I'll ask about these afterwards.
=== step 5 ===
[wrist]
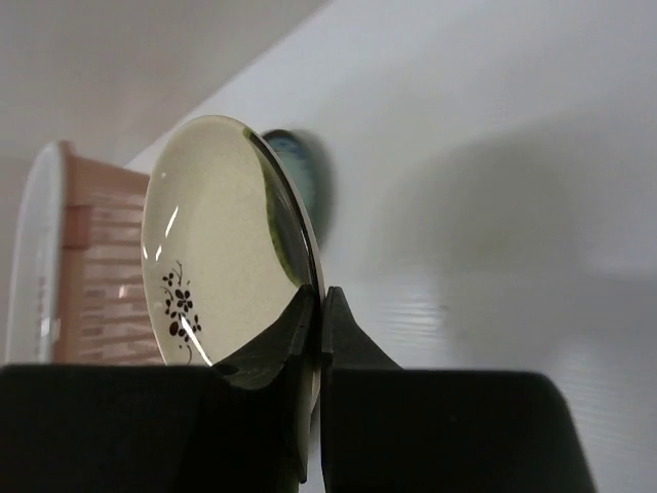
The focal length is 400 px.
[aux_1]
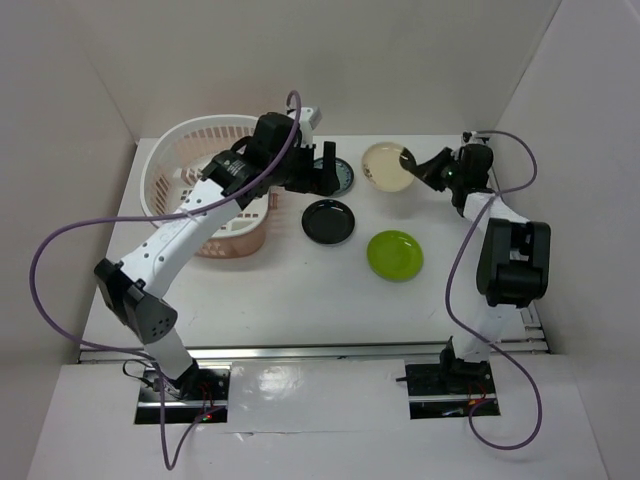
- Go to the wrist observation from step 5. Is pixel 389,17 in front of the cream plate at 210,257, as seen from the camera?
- No
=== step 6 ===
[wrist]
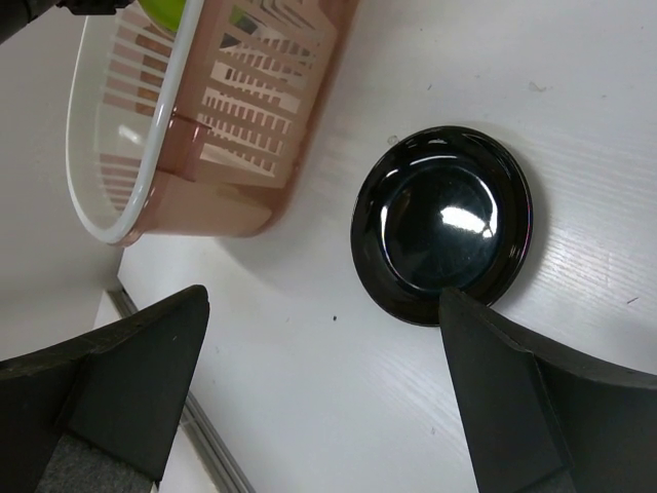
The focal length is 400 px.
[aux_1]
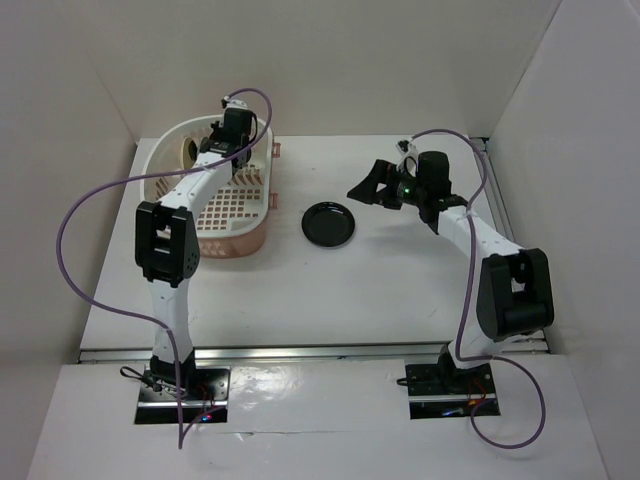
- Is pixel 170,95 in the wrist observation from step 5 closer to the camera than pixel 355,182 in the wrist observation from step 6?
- No
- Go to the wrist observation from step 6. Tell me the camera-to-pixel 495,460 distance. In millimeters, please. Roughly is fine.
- 96 mm
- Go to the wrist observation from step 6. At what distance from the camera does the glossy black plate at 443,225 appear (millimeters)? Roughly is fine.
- 303 mm
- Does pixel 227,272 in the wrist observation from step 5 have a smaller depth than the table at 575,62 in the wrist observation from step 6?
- Yes
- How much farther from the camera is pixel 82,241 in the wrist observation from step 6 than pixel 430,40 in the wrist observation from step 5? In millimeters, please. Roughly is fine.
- 450 mm
